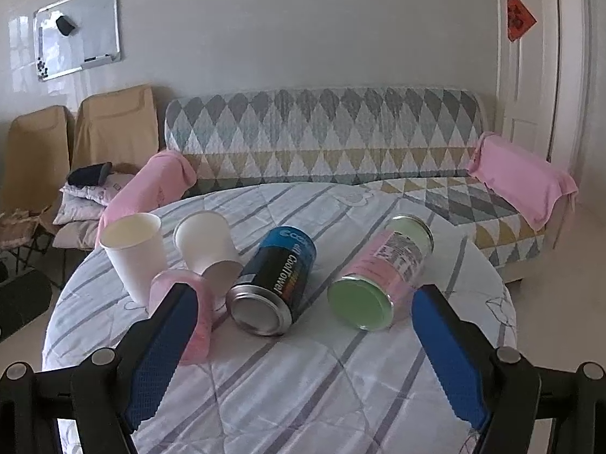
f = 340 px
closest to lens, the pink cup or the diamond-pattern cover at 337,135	pink cup
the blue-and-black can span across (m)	0.061
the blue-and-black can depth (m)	0.281
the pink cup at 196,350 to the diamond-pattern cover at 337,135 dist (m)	1.347
